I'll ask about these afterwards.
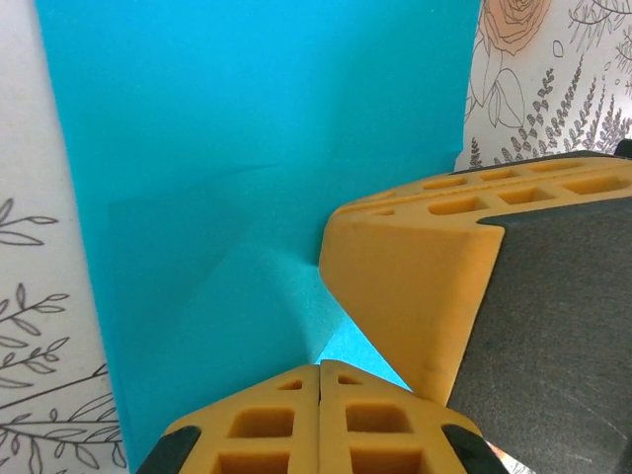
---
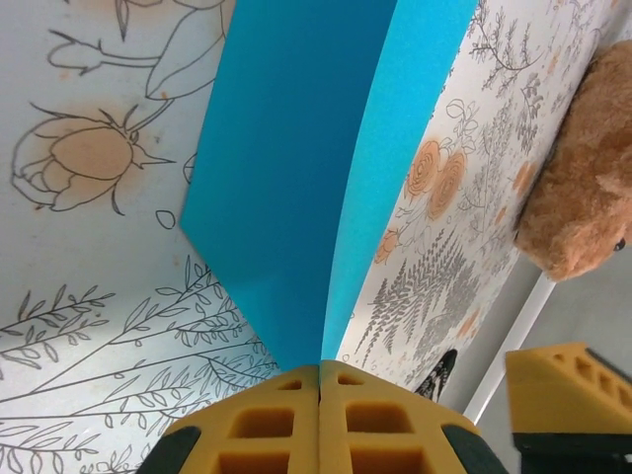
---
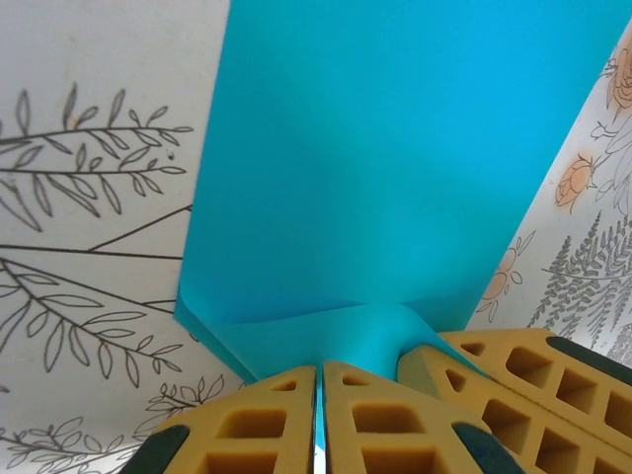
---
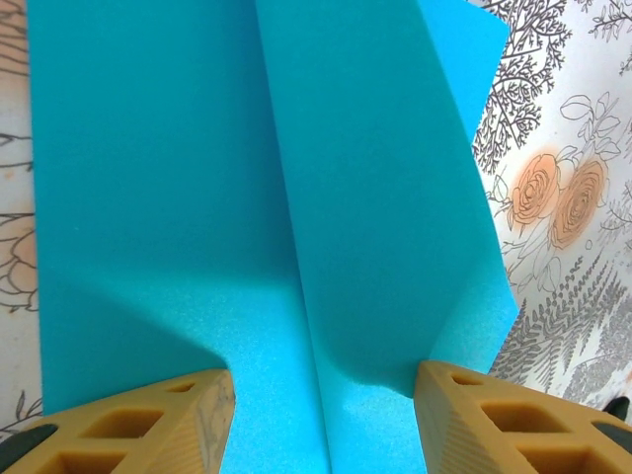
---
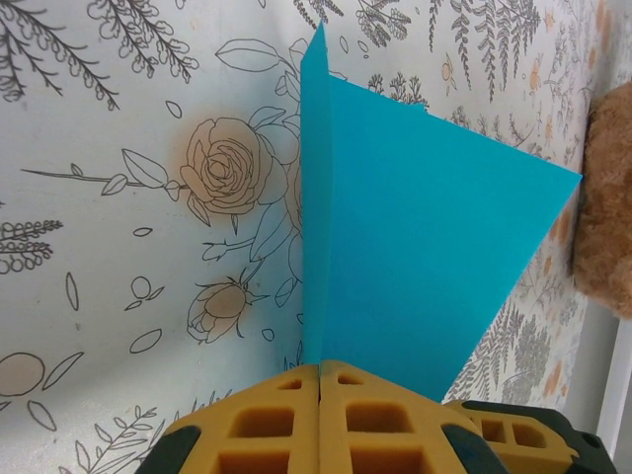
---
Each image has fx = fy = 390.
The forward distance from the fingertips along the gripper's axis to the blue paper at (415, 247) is 3 centimetres.
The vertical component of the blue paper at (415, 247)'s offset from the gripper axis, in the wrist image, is 2 centimetres up.
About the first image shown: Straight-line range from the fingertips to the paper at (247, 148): 6 centimetres.
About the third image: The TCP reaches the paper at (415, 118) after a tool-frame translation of 2 centimetres to the right, 6 centimetres up and 2 centimetres forward.
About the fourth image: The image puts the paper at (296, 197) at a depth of 8 centimetres.
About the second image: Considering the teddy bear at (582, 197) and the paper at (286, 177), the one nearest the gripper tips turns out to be the paper.
